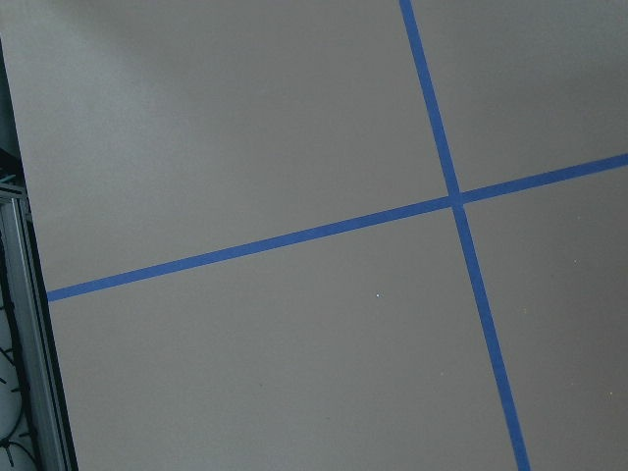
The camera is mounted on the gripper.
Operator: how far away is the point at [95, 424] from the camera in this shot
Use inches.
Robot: 17.1
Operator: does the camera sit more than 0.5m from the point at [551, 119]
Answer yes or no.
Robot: No
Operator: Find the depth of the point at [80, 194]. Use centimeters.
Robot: 44.8
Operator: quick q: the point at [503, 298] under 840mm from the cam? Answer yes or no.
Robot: Yes
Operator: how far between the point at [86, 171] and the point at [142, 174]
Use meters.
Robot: 0.058
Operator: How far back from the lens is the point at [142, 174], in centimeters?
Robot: 44.1
